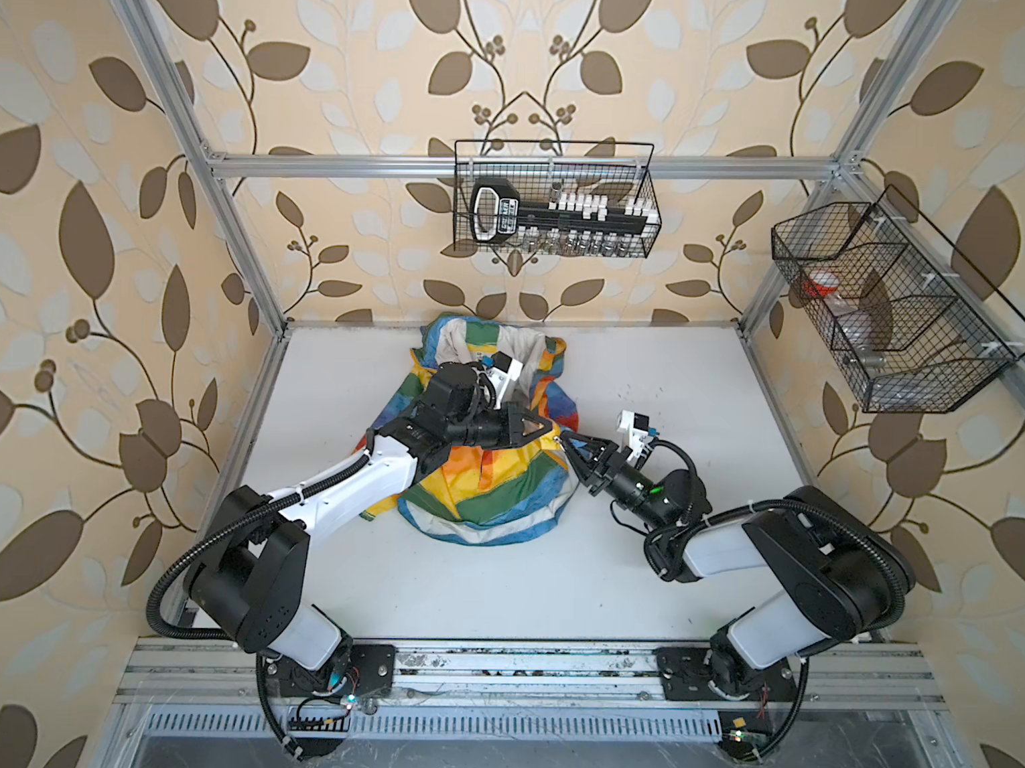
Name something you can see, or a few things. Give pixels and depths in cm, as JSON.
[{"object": "rainbow coloured jacket white lining", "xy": [520, 493], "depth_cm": 91.8}, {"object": "aluminium frame rails", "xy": [865, 709], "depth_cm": 76.1}, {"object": "red lidded clear container", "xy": [823, 283], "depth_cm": 81.7}, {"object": "black white tool in basket", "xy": [497, 211], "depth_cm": 84.4}]
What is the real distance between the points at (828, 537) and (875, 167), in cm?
71.5
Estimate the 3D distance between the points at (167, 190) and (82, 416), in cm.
41.7
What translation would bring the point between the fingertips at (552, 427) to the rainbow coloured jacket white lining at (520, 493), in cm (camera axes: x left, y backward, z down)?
3.9, -13.6, 13.8
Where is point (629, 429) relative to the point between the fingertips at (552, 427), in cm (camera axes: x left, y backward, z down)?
-12.4, -0.8, 0.4
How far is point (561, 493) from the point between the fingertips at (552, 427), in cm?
17.8
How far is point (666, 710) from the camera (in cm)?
72.9
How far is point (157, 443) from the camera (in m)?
0.827
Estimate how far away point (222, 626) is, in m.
0.442
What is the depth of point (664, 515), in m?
0.678
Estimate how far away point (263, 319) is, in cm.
120.8
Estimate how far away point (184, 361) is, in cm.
89.7
